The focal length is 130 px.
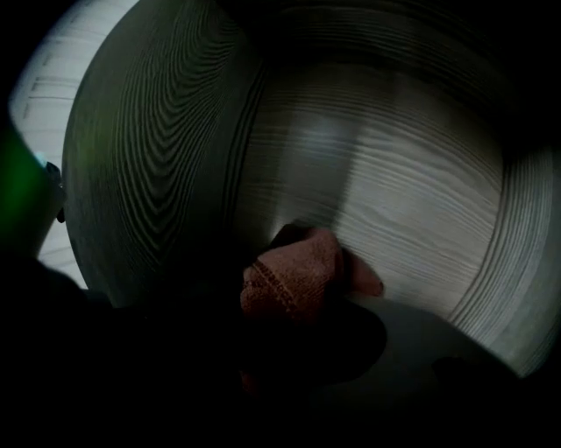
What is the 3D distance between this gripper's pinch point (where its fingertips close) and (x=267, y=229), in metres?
0.050

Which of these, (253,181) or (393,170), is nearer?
(393,170)

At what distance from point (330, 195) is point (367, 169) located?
0.117 ft

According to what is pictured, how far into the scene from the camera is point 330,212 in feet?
0.341

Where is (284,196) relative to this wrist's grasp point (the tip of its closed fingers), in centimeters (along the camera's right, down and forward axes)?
(0.9, -7.5, 1.0)

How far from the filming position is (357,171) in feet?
0.299

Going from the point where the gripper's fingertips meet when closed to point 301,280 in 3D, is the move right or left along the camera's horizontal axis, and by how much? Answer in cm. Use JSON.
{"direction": "right", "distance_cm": 1.9}

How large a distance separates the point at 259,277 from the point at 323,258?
0.160 feet

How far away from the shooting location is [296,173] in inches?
4.32

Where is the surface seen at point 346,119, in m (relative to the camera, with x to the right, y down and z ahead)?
(0.052, -0.083, 0.086)

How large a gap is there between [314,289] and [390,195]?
0.291 feet

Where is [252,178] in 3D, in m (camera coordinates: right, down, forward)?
(-0.030, -0.042, 0.126)

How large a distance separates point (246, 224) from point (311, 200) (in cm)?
7.1

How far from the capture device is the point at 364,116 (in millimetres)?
80

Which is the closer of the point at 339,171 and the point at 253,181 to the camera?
the point at 339,171

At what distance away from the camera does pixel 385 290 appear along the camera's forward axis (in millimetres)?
93

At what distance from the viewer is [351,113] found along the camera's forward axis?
84 mm

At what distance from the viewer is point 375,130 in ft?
0.260

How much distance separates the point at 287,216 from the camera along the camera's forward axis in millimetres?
118

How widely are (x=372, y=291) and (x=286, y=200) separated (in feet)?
0.408

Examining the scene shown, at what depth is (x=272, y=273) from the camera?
0.072 m

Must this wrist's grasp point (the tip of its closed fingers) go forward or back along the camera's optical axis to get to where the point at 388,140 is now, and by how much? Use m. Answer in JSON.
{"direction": "back", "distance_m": 0.030}

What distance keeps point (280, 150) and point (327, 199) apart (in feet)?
0.201

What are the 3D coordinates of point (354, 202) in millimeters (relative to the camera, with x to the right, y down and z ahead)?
(56, -14, 96)

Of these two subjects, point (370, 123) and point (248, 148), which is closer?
point (370, 123)
